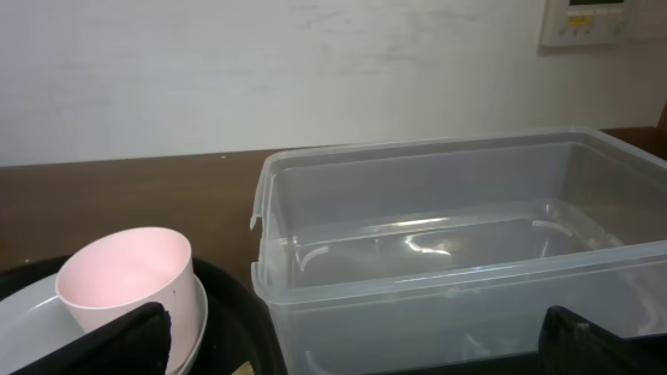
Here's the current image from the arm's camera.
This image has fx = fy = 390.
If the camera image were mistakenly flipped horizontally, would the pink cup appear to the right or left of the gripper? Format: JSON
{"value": "right"}
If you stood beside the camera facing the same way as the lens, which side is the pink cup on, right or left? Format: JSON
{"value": "left"}
